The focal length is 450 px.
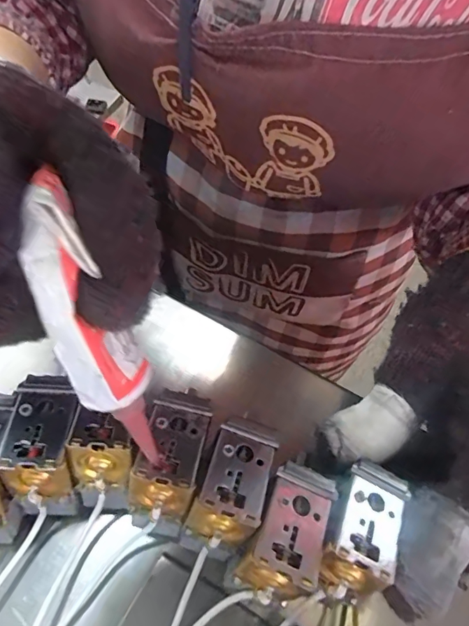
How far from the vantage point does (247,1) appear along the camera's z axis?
7.60 inches

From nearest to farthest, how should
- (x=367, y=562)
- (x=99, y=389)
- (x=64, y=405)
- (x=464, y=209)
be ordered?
(x=99, y=389) < (x=367, y=562) < (x=64, y=405) < (x=464, y=209)

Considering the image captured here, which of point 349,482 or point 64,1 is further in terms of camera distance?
point 64,1

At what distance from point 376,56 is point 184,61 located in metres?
0.085

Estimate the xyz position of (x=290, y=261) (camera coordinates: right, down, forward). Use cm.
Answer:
(4.8, -4.4, 38.6)

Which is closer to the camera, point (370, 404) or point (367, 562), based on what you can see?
point (367, 562)

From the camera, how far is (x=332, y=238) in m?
0.362

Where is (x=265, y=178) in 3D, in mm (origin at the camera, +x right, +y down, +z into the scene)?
(18, -76, 257)

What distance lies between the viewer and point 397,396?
189mm

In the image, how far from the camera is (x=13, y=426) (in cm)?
16.9

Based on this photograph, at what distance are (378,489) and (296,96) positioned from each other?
16.4 centimetres

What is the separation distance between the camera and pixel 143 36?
206 mm

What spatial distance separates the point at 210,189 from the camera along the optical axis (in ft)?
1.156

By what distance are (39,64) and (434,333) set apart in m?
0.243

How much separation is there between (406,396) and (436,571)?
0.063 metres

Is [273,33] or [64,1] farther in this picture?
[64,1]

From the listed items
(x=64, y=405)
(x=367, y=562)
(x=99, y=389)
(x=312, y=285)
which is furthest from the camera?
(x=312, y=285)

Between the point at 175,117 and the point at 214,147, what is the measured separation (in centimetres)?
2.9

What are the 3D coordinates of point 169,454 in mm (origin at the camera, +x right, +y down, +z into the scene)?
(-24, 52, 166)

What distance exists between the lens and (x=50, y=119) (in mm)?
130

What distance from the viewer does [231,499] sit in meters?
0.160

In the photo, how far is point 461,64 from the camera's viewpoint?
17.5 cm

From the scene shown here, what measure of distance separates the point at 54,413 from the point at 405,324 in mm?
152
